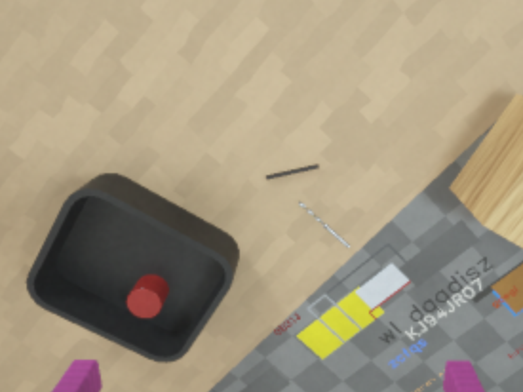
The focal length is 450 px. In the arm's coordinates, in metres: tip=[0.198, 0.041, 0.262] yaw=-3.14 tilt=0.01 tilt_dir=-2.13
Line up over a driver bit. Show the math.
Driver bit: at (293, 172)
Spot straight below the gripper: (290, 178)
Error right in the image: about 0.002 m
Error up in the image: about 0.006 m
Image right, in the arm's axes = (cos(yaw), sin(yaw)) = (cos(-3.14), sin(-3.14)) = (-1.000, -0.002)
Image up, in the arm's axes = (-sin(yaw), cos(yaw)) = (0.002, -1.000)
Move = error right * image right + error up * image up = 0.002 * (-1.000, -0.002) + 0.006 * (0.002, -1.000) = (-0.002, -0.006) m
Goal = tip + move = (0.198, 0.041) + (-0.002, -0.006) = (0.196, 0.035) m
Length of the move = sqrt((-0.002)^2 + (-0.006)^2) = 0.006 m
Lined up already (within 0.02 m)? 0.006 < 0.02, so yes
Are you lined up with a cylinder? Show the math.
Cylinder: at (149, 295)
Spot straight below the gripper: (290, 178)
Error right in the image: about -0.103 m
Error up in the image: about -0.083 m
Image right, in the arm's axes = (cos(yaw), sin(yaw)) = (cos(-3.14), sin(-3.14)) = (-1.000, -0.002)
Image up, in the arm's axes = (-sin(yaw), cos(yaw)) = (0.002, -1.000)
Move = error right * image right + error up * image up = -0.103 * (-1.000, -0.002) + (-0.083) * (0.002, -1.000) = (0.103, 0.083) m
Goal = tip + move = (0.198, 0.041) + (0.103, 0.083) = (0.301, 0.124) m
Length of the move = sqrt(0.103^2 + 0.083^2) = 0.132 m
Lined up (within 0.02 m)? 0.132 >= 0.02, so no
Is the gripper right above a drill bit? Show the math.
Drill bit: at (326, 225)
Spot straight below the gripper: (290, 178)
Error right in the image: about 0.026 m
Error up in the image: about -0.036 m
Image right, in the arm's axes = (cos(yaw), sin(yaw)) = (cos(-3.14), sin(-3.14)) = (-1.000, -0.002)
Image up, in the arm's axes = (-sin(yaw), cos(yaw)) = (0.002, -1.000)
Move = error right * image right + error up * image up = 0.026 * (-1.000, -0.002) + (-0.036) * (0.002, -1.000) = (-0.026, 0.036) m
Goal = tip + move = (0.198, 0.041) + (-0.026, 0.036) = (0.172, 0.077) m
Length of the move = sqrt((-0.026)^2 + 0.036^2) = 0.044 m
Lined up (within 0.02 m)? 0.044 >= 0.02, so no
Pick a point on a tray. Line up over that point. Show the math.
Tray: at (128, 255)
Spot straight below the gripper: (290, 178)
Error right in the image: about -0.123 m
Error up in the image: about -0.062 m
Image right, in the arm's axes = (cos(yaw), sin(yaw)) = (cos(-3.14), sin(-3.14)) = (-1.000, -0.002)
Image up, in the arm's axes = (-sin(yaw), cos(yaw)) = (0.002, -1.000)
Move = error right * image right + error up * image up = -0.123 * (-1.000, -0.002) + (-0.062) * (0.002, -1.000) = (0.123, 0.062) m
Goal = tip + move = (0.198, 0.041) + (0.123, 0.062) = (0.321, 0.103) m
Length of the move = sqrt(0.123^2 + 0.062^2) = 0.138 m
Lined up already (within 0.02 m)? 0.138 >= 0.02, so no
